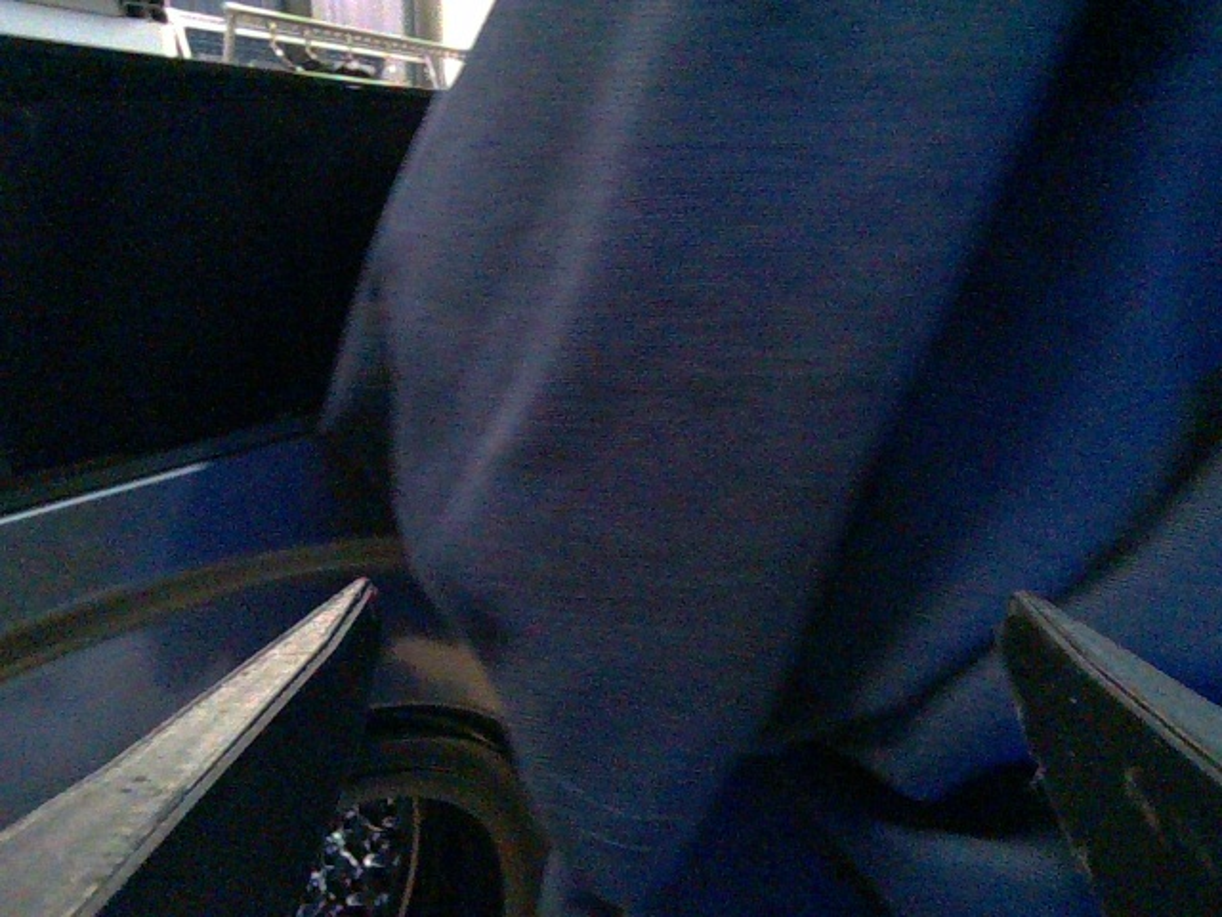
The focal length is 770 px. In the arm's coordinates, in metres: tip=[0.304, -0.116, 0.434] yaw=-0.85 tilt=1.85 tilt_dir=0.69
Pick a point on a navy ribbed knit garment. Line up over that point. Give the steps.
Navy ribbed knit garment: pixel (762, 383)
Going straight down, the gripper lands at: (687, 607)
Error right in the picture: about 0.011 m
Error up in the picture: about -0.003 m
Picture right, in the arm's axes = (cos(yaw), sin(yaw)) = (cos(-0.85), sin(-0.85)) = (0.660, -0.751)
Picture up, in the arm's axes = (-sin(yaw), cos(yaw)) = (0.751, 0.660)
Move = error right * picture right + error up * picture up = 0.011 * (0.660, -0.751) + (-0.003) * (0.751, 0.660) = (0.005, -0.010) m
Target = tip + move = (0.304, -0.116) + (0.005, -0.010) = (0.309, -0.126) m
Length of the move = sqrt(0.005^2 + (-0.010)^2) = 0.011 m
Already lined up (within 0.02 m)? 0.011 < 0.02, so yes
